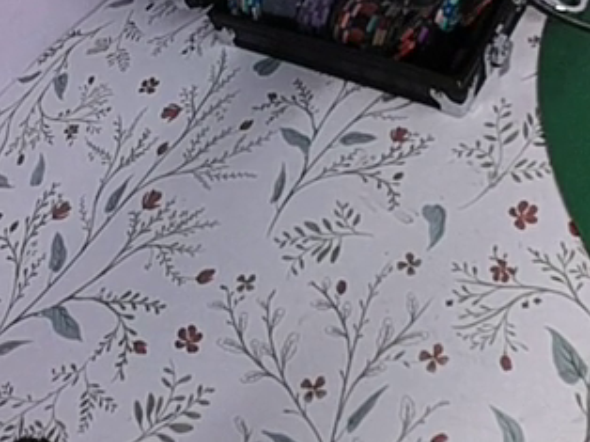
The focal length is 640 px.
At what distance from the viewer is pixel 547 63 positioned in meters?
0.378

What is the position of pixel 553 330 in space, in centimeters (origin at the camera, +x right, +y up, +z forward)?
(12.7, -5.6, 29.8)

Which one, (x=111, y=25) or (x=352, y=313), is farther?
(x=111, y=25)

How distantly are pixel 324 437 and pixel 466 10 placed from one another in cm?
24.3

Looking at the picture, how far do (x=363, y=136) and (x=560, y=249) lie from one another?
14.0 cm

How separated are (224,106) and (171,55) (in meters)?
0.083

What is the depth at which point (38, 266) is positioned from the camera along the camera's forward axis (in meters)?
0.415

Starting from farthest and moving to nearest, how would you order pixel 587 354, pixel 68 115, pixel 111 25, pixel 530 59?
pixel 111 25
pixel 68 115
pixel 530 59
pixel 587 354

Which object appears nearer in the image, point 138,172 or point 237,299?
point 237,299

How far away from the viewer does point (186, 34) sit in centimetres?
49.4

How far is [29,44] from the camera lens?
52.8 centimetres

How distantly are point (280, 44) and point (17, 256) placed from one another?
238 mm

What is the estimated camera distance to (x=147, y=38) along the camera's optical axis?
0.508 meters

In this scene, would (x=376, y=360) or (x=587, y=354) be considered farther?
(x=376, y=360)

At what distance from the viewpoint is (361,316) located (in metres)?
0.334

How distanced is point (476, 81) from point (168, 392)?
253 millimetres

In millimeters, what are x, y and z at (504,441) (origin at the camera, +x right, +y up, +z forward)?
(97, -105, 279)

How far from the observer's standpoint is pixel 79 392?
357 mm

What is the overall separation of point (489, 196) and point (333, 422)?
149 millimetres

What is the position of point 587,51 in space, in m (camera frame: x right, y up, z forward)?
(0.188, 0.106, 0.372)

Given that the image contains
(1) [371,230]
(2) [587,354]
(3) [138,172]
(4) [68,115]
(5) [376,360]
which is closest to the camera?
(2) [587,354]

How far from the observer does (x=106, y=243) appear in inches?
16.03

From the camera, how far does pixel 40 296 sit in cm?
40.2
